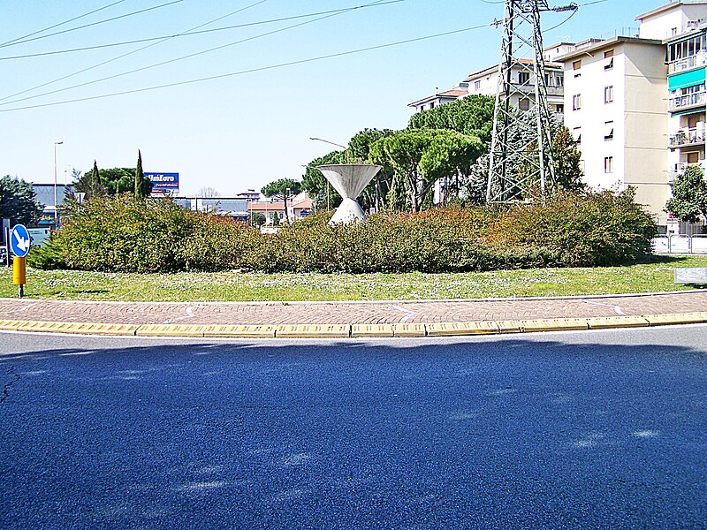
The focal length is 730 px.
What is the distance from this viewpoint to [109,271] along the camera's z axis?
17.7 meters

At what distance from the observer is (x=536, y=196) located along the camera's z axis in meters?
21.3

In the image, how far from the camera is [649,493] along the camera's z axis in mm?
4289

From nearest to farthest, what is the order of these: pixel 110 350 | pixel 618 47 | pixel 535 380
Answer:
pixel 535 380
pixel 110 350
pixel 618 47

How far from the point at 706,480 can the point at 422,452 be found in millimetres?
1776

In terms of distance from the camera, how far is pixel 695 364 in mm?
7789

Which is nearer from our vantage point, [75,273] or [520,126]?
[75,273]

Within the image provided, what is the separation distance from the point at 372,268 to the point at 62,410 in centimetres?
1093

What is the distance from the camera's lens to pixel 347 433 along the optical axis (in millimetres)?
5504

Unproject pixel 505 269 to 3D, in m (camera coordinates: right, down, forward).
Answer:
(3.56, 0.11, 17.17)

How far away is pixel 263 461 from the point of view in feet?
16.0

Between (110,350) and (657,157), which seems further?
(657,157)

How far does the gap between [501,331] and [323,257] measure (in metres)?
7.33

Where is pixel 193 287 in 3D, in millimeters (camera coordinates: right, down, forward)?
(-3138, 443, 14367)

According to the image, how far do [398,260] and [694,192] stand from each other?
36525 millimetres

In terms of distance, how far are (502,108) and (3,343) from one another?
81.7ft

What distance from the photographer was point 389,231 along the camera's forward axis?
17266 mm

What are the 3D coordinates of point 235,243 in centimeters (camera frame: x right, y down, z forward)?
(-284, -52, 1761)

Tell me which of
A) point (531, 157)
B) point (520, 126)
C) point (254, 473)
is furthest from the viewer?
point (520, 126)

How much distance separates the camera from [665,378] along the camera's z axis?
7172 millimetres

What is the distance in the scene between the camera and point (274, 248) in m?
17.1

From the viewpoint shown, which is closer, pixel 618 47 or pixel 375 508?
pixel 375 508

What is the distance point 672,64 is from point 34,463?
57.1 metres
